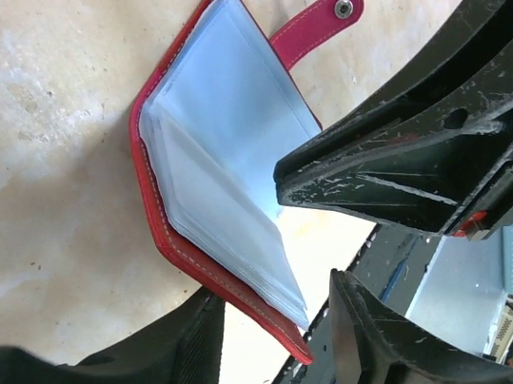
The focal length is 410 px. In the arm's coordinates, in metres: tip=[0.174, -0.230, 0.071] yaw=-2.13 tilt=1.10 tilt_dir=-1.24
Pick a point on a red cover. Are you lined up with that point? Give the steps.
Red cover: pixel (314, 26)
Spot straight below the gripper: (261, 277)
Error right in the picture ~ 0.075 m
Error up in the picture ~ 0.120 m
Picture right, in the arm's axes = (cos(yaw), sin(yaw)) = (cos(-2.13), sin(-2.13)) = (-0.531, -0.848)
Picture up, in the arm's axes = (-sin(yaw), cos(yaw)) = (0.848, -0.531)
Move = error right * picture right + error up * picture up = 0.075 * (-0.531, -0.848) + 0.120 * (0.848, -0.531) = (0.062, -0.127) m
Goal = tip + move = (0.174, -0.230) + (0.062, -0.127) = (0.236, -0.357) m
Length of the move = sqrt(0.062**2 + (-0.127)**2) = 0.141 m
Lined up (within 0.02 m)? 0.141 >= 0.02, so no
